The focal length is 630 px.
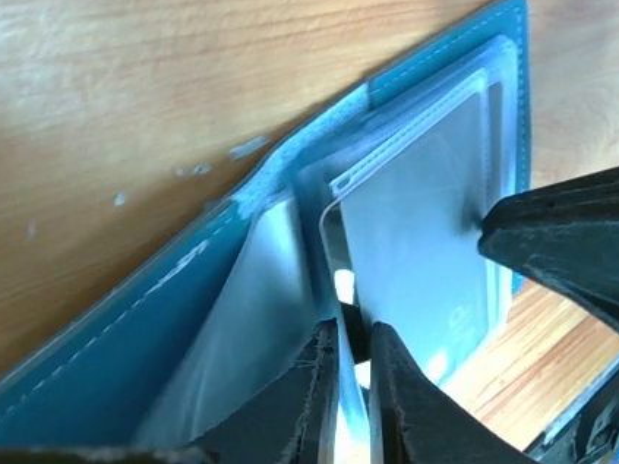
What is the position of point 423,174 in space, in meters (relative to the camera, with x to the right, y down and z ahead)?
(0.027, -0.013, 0.149)

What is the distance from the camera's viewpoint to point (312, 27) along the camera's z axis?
0.122 m

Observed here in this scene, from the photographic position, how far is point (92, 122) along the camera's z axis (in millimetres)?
100

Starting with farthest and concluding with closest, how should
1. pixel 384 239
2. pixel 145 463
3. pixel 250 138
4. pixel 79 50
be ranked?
pixel 384 239, pixel 250 138, pixel 79 50, pixel 145 463

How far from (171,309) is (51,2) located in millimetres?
56

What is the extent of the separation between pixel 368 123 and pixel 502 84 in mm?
46

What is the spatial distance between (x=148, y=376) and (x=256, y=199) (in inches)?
1.57

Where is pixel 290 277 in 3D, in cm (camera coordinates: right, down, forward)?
(-0.4, 1.0, 13.9)

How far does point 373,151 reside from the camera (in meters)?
0.134

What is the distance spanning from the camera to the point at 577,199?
14.8cm

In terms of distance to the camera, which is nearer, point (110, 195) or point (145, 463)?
point (145, 463)

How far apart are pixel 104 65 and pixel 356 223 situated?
62 mm

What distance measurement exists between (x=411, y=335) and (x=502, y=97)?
2.63 inches

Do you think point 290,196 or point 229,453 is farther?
point 290,196

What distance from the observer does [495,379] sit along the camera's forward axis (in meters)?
0.256

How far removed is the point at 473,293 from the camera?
18.2 centimetres

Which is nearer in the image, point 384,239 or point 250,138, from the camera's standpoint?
point 250,138

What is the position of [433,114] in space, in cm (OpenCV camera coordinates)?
(2.9, -2.7, 14.5)

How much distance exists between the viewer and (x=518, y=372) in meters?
0.272

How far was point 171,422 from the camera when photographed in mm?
130

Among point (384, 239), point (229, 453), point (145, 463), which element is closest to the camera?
point (145, 463)

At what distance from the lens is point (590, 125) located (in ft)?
0.741

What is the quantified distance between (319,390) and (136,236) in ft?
0.137
